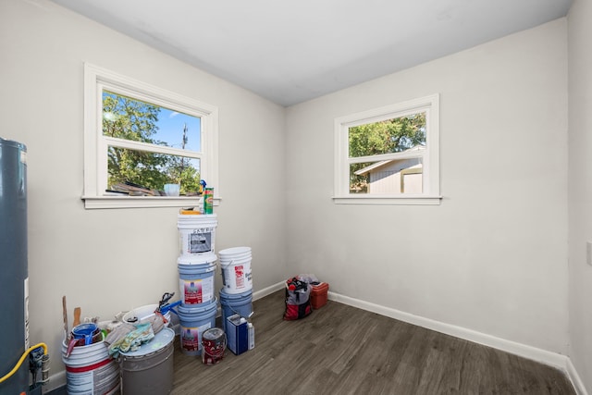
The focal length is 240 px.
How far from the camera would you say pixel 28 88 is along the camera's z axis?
1643mm

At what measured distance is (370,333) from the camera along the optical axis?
2395 millimetres

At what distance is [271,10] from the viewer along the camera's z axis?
1.82 m

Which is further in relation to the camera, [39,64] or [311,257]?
[311,257]

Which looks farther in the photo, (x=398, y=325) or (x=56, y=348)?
(x=398, y=325)

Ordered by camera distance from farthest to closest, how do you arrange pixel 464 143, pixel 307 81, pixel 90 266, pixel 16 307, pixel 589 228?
pixel 307 81 > pixel 464 143 > pixel 90 266 > pixel 589 228 > pixel 16 307

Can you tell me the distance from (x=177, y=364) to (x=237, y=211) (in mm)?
1586

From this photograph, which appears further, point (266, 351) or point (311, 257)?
point (311, 257)

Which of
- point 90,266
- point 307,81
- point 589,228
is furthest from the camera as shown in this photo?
point 307,81

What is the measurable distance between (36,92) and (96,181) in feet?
2.22

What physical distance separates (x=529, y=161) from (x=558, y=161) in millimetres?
163

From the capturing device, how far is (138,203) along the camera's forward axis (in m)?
2.15

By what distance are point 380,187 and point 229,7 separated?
225 cm

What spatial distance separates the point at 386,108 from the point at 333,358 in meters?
2.54

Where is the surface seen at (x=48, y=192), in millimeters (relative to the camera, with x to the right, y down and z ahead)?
(-1731, -32, 1712)

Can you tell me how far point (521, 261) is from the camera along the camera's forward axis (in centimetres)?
204

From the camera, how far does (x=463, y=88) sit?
7.50 ft

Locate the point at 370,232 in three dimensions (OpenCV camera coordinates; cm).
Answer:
(87, 41, 287)

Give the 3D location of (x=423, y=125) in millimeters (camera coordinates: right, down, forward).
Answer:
(1357, -770, 2609)

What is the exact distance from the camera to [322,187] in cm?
330

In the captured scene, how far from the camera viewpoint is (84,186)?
187cm

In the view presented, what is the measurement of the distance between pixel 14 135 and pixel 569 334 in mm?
4192

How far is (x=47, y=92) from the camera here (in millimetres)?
1715
